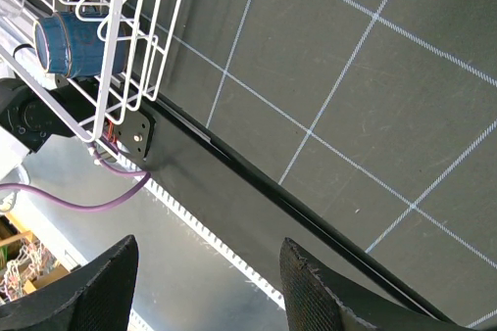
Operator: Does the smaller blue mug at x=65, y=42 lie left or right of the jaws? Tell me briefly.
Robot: To grasp the smaller blue mug at x=65, y=42, the jaws have to slide left.
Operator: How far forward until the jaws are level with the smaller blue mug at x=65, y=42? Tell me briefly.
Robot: The axial distance from the jaws to the smaller blue mug at x=65, y=42 is 27.1 cm.
